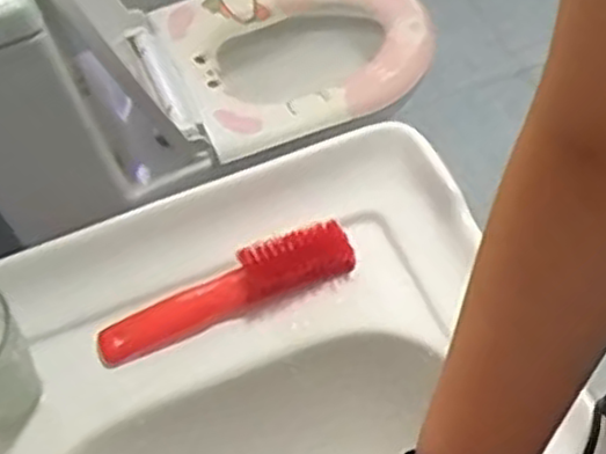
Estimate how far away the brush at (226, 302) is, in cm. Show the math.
Opposite edges: (95, 343), (349, 239)
Physical span across the line of sight ≈ 19.8 cm
Span in the image = √((349 − 95)² + (343 − 239)²) = 274 px
Focal length ≈ 830 px
Depth = focal length × physical span / span in the image = 830 × 19.8 / 274 = 60.0 cm
